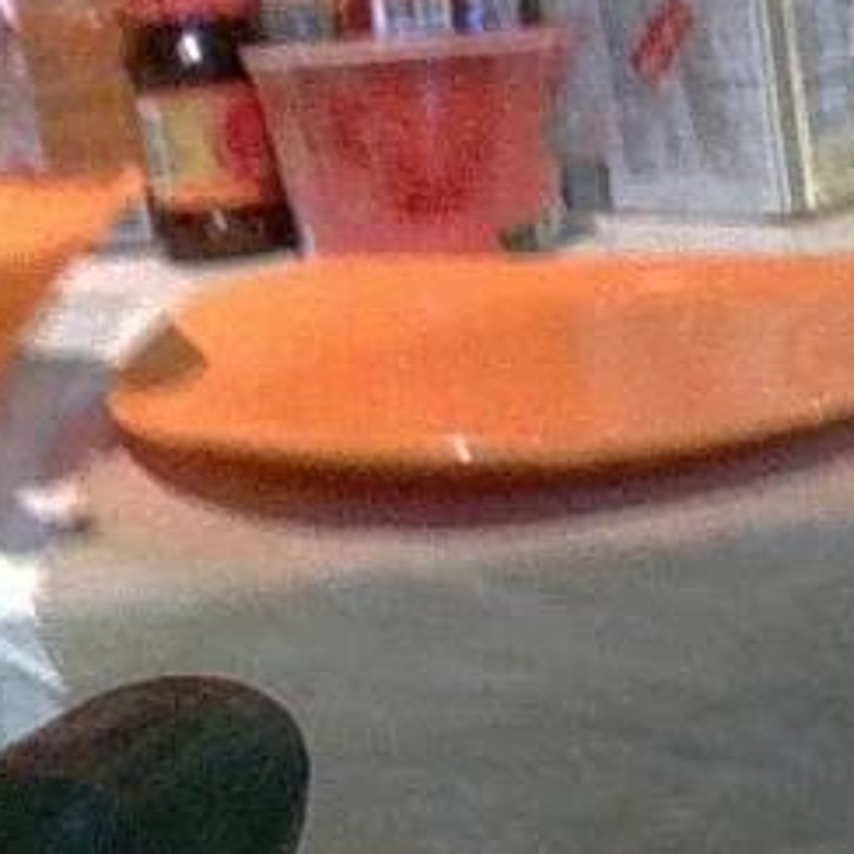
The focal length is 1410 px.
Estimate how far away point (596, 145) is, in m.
0.642
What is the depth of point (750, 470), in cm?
29.4
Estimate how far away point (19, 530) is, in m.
0.296
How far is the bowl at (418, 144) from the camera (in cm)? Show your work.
Real size ≈ 10.3 cm
Edges: (276, 153), (545, 137)
Size in pixels = √((545 − 276)² + (153 − 137)²) = 269 px
Depth = focal length × real size ÷ size in pixels = 1410 × 10.3 ÷ 269 = 54.0 cm
